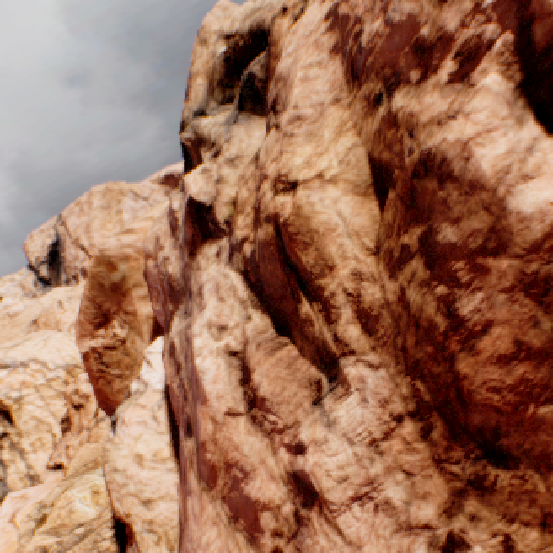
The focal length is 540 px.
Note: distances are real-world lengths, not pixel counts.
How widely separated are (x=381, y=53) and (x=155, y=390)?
5189 millimetres

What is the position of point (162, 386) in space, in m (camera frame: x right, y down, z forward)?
(-1.49, 1.51, 7.29)

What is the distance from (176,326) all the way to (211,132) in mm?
2547

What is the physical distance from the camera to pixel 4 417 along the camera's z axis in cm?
4236

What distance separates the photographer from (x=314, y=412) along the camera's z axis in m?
3.38

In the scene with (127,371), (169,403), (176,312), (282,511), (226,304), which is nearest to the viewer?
(282,511)

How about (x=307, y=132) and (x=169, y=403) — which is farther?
(x=169, y=403)

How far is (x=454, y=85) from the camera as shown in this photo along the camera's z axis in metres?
2.88

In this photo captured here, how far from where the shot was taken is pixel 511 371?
2.29 metres

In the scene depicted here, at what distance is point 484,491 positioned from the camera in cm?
244

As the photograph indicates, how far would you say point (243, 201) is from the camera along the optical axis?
4944 mm

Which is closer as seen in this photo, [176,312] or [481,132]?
[481,132]

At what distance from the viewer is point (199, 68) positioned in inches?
317

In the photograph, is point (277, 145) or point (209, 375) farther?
point (277, 145)

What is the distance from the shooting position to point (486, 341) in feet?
7.72

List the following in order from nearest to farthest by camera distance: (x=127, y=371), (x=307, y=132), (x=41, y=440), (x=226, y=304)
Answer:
(x=307, y=132)
(x=226, y=304)
(x=127, y=371)
(x=41, y=440)

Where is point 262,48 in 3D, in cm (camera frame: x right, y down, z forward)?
(-12, -285, 763)

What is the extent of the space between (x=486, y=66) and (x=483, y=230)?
2.65 ft

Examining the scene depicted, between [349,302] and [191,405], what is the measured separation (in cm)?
231

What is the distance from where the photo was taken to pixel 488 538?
243 centimetres

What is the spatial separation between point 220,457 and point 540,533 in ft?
7.97

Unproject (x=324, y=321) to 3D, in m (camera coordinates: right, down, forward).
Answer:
(0.32, 0.31, 3.50)

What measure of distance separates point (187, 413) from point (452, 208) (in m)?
3.52
